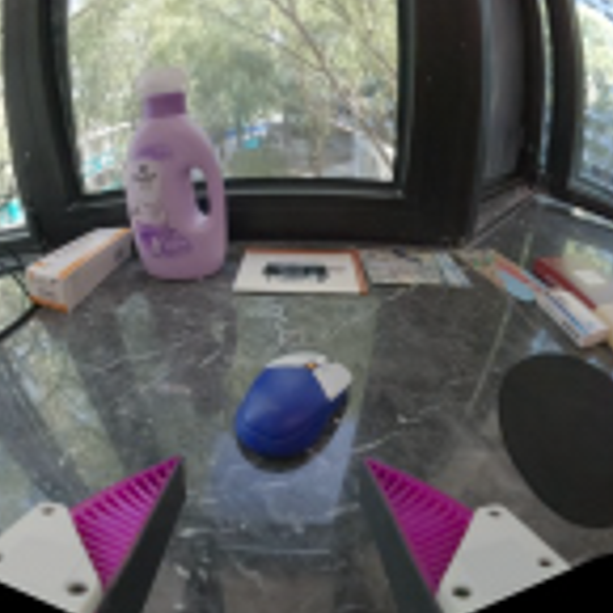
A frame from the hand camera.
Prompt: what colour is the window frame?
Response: the window frame is black.

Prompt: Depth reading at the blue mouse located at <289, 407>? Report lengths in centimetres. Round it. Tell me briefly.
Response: 25 centimetres or so.

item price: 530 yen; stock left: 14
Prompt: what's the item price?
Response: 530 yen

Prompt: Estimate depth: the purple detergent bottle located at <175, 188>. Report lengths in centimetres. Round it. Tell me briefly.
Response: Close to 40 centimetres.

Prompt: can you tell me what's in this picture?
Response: a gripper with pink-lined fingers is reaching toward a blue and white computer mouse on a dark marble-look surface by a window, with a detergent bottle, some boxes and cards, and a black pad around it.

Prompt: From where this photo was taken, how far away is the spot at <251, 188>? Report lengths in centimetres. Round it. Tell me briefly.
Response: Depth: 52 centimetres.

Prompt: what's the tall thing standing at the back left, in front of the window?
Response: a plastic detergent bottle

